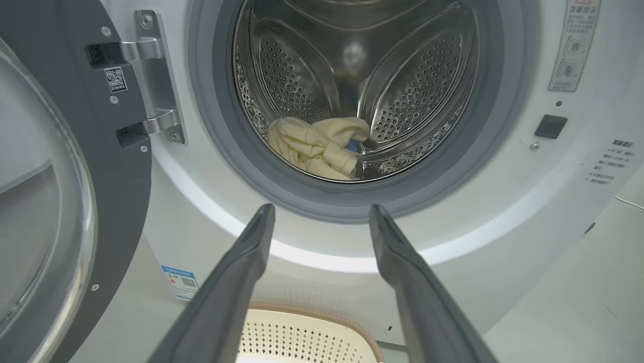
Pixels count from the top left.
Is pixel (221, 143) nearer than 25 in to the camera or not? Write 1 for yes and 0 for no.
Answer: 1
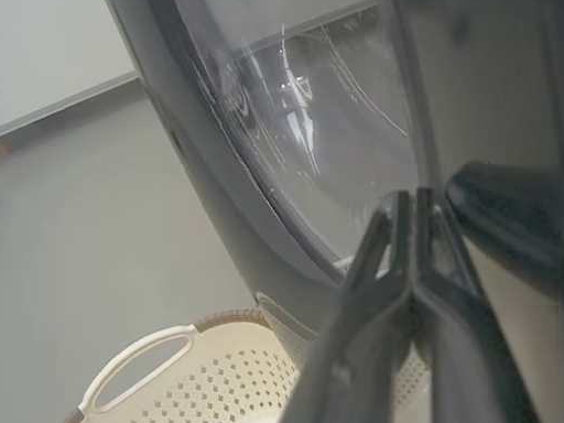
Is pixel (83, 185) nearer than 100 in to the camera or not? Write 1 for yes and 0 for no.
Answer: 1
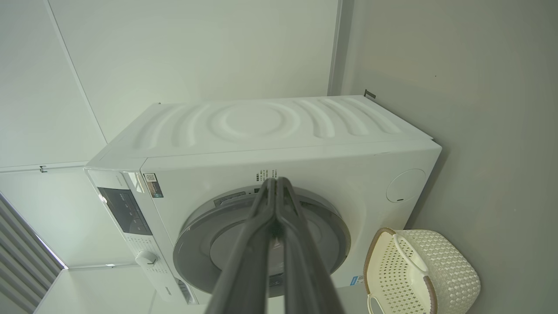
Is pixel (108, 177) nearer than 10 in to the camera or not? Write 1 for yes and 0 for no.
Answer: 0
